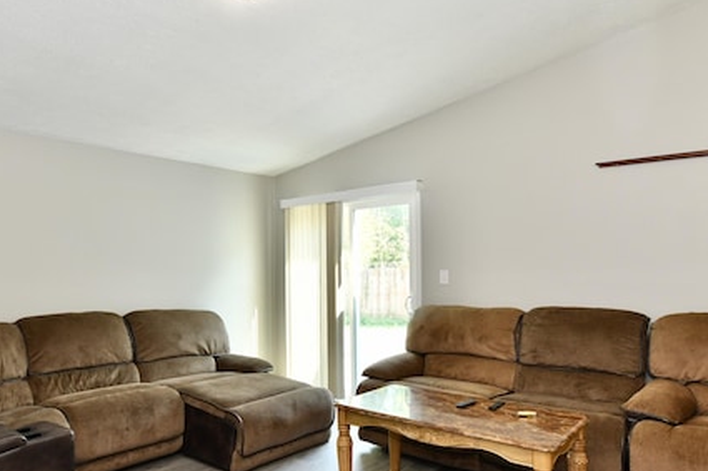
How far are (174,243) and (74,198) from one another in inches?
36.6

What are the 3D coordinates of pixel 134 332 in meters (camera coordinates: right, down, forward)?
(-1.77, 0.79, 4.00)

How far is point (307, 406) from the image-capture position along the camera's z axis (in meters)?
3.48

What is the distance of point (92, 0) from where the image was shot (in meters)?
2.40

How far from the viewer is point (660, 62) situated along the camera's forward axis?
3530mm

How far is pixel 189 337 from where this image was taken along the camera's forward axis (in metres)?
4.22

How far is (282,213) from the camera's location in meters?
5.40

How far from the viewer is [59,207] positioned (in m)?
3.83

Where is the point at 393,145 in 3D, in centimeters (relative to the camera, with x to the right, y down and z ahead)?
(35, -79, 467)

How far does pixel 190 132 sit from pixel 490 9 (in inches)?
92.3

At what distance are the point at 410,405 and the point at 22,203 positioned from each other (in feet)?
10.1

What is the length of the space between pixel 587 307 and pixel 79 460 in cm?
344

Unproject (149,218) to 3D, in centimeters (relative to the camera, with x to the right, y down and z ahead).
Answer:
(-179, -13, 442)

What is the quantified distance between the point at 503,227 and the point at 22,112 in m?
3.50

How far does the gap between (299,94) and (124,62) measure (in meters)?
1.17

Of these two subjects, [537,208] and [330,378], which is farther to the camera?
[330,378]

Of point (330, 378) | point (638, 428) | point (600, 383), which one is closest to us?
point (638, 428)

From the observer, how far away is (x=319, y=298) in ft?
15.8

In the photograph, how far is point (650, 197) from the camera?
11.4 feet

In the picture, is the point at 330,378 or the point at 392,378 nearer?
the point at 392,378

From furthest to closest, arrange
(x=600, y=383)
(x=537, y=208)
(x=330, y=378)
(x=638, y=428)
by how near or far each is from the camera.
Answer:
(x=330, y=378)
(x=537, y=208)
(x=600, y=383)
(x=638, y=428)

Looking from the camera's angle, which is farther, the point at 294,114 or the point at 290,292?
the point at 290,292

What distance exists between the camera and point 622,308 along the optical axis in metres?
3.50
